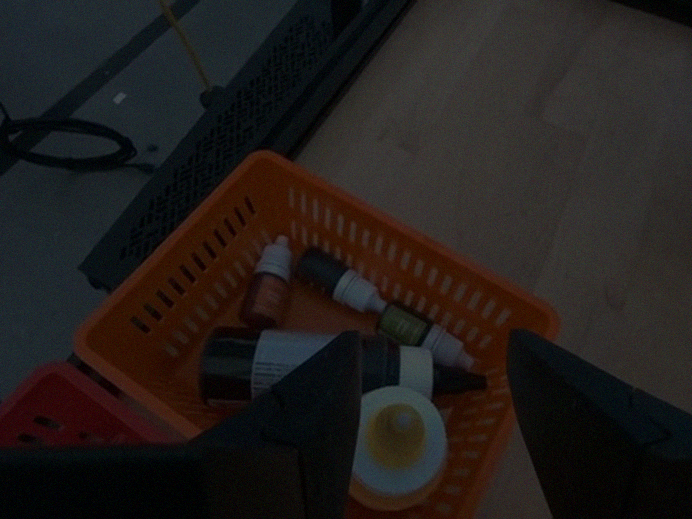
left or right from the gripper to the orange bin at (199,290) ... left
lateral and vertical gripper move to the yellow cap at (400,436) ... left by 0.3 in, down by 0.9 in
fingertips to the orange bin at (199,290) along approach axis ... 3.8 in
